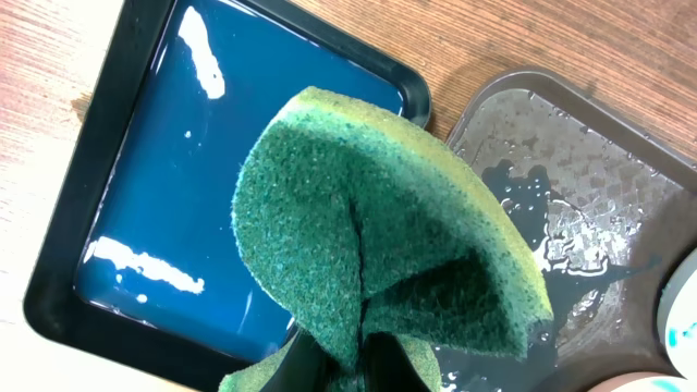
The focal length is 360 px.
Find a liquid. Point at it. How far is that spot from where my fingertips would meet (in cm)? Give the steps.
Where the fingertips would meet: at (345, 322), depth ≈ 9.5 cm
Liquid: at (163, 273), depth ≈ 27.5 cm
Forward = object depth - fingertip depth = 27.5 - 9.5 = 18.0 cm
Right of the fingertips ≈ -14.4 cm
Down from the fingertips ≈ 2.6 cm
Straight-line distance = √(forward² + right² + down²) = √(18.0² + (-14.4)² + 2.6²) = 23.2 cm
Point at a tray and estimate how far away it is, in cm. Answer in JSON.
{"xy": [591, 185], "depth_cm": 28.2}
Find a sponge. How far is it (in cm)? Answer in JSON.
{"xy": [381, 244], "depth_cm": 7.5}
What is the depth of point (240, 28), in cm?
23.7
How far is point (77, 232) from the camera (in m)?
0.25
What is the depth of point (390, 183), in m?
0.07
